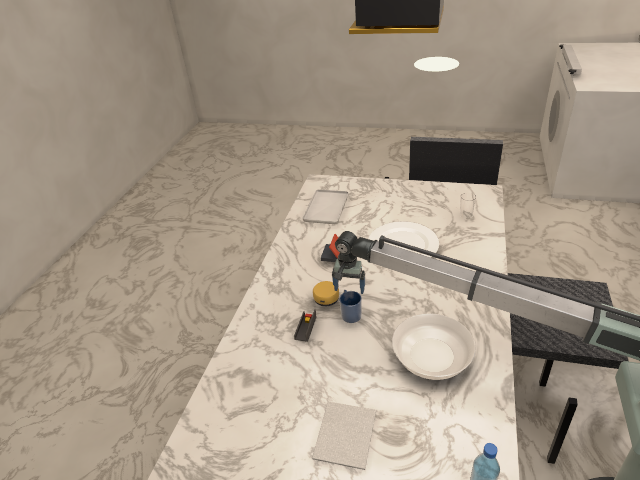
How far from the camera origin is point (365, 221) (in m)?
2.43

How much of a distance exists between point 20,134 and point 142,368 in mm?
1784

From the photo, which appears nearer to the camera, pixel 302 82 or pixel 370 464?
pixel 370 464

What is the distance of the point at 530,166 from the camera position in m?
4.20

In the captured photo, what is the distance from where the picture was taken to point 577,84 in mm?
3383

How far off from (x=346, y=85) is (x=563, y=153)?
214.8 cm

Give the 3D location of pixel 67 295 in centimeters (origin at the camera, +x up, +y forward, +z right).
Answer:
(-37.4, 335.3, -170.1)

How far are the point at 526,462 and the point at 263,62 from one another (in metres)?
4.12

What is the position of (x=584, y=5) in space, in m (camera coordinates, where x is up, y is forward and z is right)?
(1.864, 3.956, 2.103)

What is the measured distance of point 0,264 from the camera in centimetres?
321.7

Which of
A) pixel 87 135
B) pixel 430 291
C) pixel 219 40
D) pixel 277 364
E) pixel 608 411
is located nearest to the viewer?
pixel 277 364

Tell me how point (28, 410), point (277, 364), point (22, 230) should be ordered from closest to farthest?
point (277, 364) < point (28, 410) < point (22, 230)

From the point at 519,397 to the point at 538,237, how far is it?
1365 millimetres

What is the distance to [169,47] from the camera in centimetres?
484.5

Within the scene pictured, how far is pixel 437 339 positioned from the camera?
5.900 ft

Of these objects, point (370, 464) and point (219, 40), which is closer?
point (370, 464)

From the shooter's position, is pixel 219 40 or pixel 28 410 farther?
pixel 219 40

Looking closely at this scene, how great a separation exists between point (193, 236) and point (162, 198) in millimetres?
704

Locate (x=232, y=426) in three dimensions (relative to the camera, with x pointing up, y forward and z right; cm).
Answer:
(-59.7, 159.3, -28.0)

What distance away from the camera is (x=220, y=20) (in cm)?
476.6

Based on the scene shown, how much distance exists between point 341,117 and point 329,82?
37.4cm

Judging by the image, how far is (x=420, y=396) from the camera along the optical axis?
1.62 m

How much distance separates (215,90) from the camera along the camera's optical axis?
5234mm
